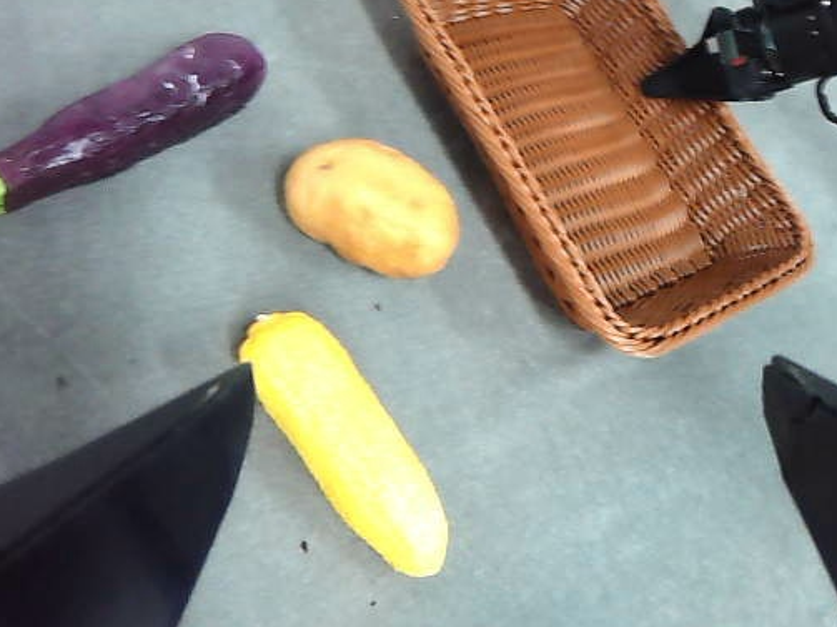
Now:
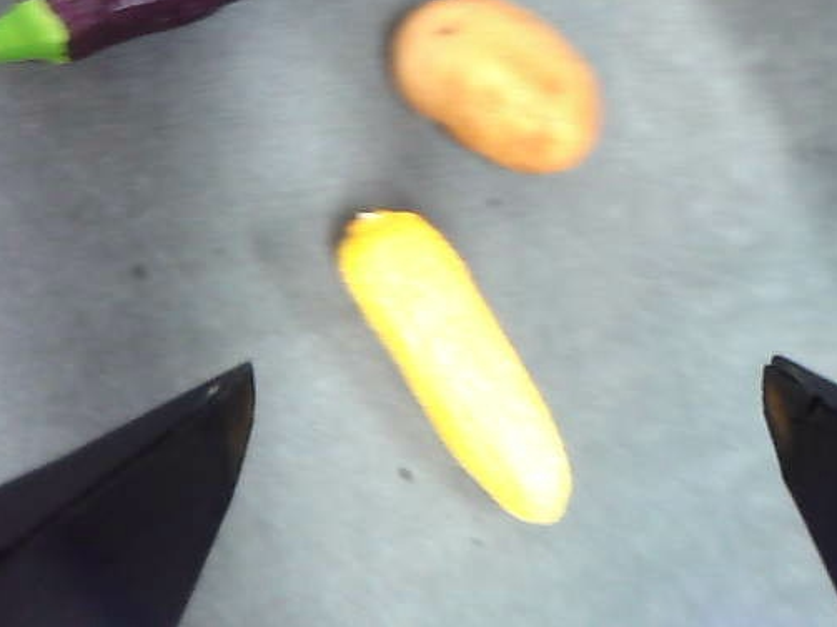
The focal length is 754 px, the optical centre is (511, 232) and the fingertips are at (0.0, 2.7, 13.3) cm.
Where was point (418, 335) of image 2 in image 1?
[308, 410]
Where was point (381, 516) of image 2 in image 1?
[284, 585]
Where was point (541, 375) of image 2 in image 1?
[424, 448]
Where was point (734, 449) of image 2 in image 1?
[602, 505]
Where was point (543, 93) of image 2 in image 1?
[408, 208]
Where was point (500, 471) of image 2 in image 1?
[385, 526]
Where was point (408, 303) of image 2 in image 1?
[299, 385]
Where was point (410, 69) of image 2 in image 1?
[298, 200]
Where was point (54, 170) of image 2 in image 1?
out of view
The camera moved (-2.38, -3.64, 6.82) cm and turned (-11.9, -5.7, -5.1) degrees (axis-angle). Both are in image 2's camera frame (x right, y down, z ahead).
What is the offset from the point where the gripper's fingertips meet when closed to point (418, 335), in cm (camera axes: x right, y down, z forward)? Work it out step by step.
In image 1: (308, 410)
Lens distortion: small
Corrected for the turn = (308, 410) rotated by (11.9, 5.7, 5.1) degrees = (383, 234)
Parallax in y = 234 - 335 = -101 px
Pixels from centre = 234 - 232 = 2 px
Depth = (focal length * move down - pixels from centre * move ahead) / parallax = (754 * (-3.64) - 2 * 6.82) / (-101) = (-2744.56 - 13.64) / (-101) = -2758.2 / (-101) = 27.3 cm
Right of the camera = (x - centre x) * depth / focal length = (418 - 511) * 27.3 / 754 = -3.4 cm
Down from the camera = (y - centre y) * depth / focal length = (335 - 232) * 27.3 / 754 = 3.7 cm
Offset = (right, down, depth) - fingertips = (-3.4, 3.7, 27.3) - (0.0, 2.7, 13.3) = (-3.4, 1.0, 14.0) cm
Would the fingertips close on that exact spot? no
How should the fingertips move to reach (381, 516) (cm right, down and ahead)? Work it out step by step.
In image 1: (284, 585)
Lens distortion: small
Corrected for the turn = (284, 585) rotated by (11.9, 5.7, 5.1) degrees = (355, 387)
Parallax in y = 387 - 516 = -129 px
Pixels from centre = 387 - 232 = 155 px
Depth = (focal length * move down - pixels from centre * move ahead) / parallax = (754 * (-3.64) - 155 * 6.82) / (-129) = (-2744.56 - 1057.1) / (-129) = -3801.66 / (-129) = 29.5 cm
Right of the camera = (x - centre x) * depth / focal length = (381 - 511) * 29.5 / 754 = -5.1 cm
Down from the camera = (y - centre y) * depth / focal length = (516 - 232) * 29.5 / 754 = 11.1 cm
Offset = (right, down, depth) - fingertips = (-5.1, 11.1, 29.5) - (0.0, 2.7, 13.3) = (-5.1, 8.4, 16.2) cm
Would the fingertips close on that exact spot? no
